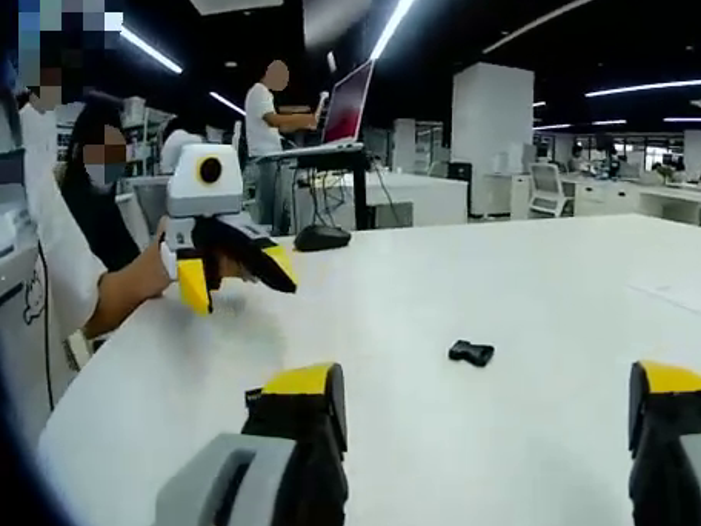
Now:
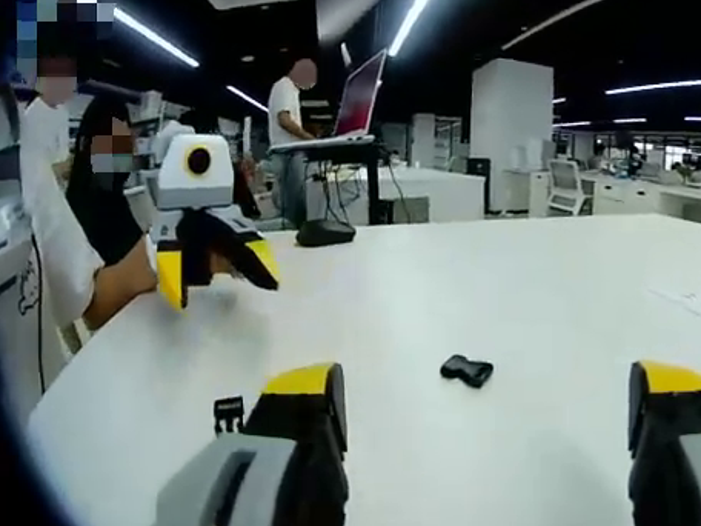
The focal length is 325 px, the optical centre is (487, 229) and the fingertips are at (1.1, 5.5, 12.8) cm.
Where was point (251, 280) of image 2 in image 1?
[267, 284]
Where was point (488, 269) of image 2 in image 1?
[478, 270]
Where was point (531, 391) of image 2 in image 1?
[524, 388]
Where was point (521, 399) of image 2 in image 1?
[516, 396]
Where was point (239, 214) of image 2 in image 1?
[249, 221]
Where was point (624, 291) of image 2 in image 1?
[606, 286]
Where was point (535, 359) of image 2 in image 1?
[526, 356]
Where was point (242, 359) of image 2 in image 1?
[256, 358]
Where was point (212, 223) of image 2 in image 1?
[225, 230]
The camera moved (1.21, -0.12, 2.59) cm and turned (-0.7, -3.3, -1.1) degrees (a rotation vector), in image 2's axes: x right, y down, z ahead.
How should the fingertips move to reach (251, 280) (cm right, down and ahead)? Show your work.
Same point in image 1: (267, 284)
Lens distortion: too large to triangulate
Depth ≈ 19.9 cm
Right of the camera ≈ -18.2 cm
Down from the camera ≈ 3.9 cm
Offset = (right, down, depth) − fingertips = (-18.2, 3.9, 19.9) − (1.1, 5.5, 12.8) = (-19.3, -1.6, 7.1) cm
Is that point where the fingertips would close? no
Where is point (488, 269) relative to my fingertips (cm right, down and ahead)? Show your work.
Same point in image 1: (478, 270)
Lens distortion: small
Without the rotation = (478, 270) rotated by (0.7, 3.3, 1.1) degrees = (496, 266)
Shift in x = 496 − 488 = 8 px, too small to triangulate
Depth ≈ 38.7 cm
Right of the camera = (x − centre x) × depth ÷ focal length = (488 − 487) × 38.7 ÷ 325 = 0.1 cm
Down from the camera = (y − centre y) × depth ÷ focal length = (269 − 229) × 38.7 ÷ 325 = 4.8 cm
Offset = (right, down, depth) − fingertips = (0.1, 4.8, 38.7) − (1.1, 5.5, 12.8) = (-1.0, -0.7, 25.9) cm
Is that point where the fingertips would close? no
